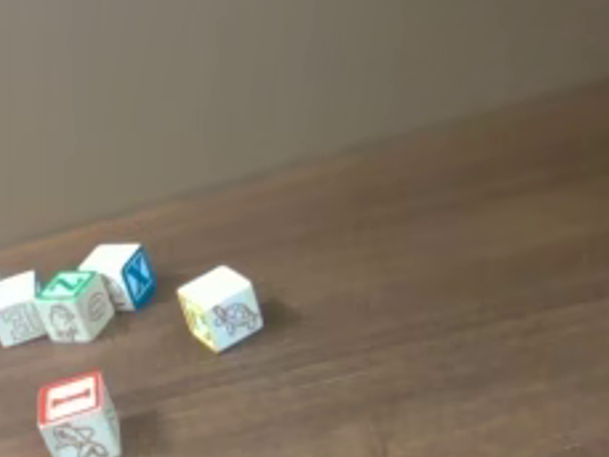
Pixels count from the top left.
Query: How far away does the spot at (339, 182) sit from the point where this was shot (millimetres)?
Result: about 599 mm
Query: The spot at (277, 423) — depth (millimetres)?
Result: about 388 mm
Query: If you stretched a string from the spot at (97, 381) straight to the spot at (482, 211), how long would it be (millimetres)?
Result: about 250 mm
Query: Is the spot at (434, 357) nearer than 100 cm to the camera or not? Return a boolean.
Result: true
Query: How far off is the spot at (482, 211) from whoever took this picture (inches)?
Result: about 20.4 in
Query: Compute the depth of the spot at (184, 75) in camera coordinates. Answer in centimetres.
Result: about 59.4 cm
